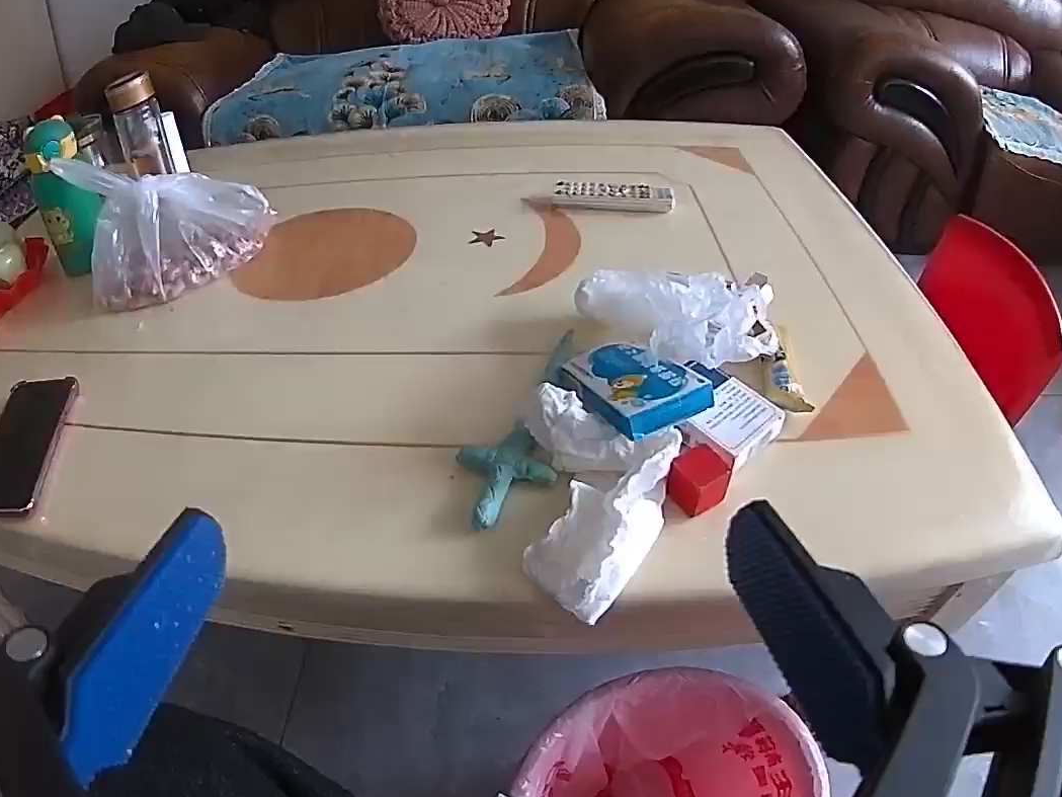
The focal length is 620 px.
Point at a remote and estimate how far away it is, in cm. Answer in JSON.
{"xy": [613, 195], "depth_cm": 68.4}
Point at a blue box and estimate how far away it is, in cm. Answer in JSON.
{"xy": [638, 388], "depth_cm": 39.1}
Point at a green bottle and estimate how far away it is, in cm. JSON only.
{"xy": [61, 206], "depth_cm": 61.9}
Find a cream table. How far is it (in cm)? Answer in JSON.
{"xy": [329, 418], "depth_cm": 46.1}
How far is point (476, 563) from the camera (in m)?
0.357
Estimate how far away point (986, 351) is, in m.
0.560
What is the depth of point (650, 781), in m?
0.572
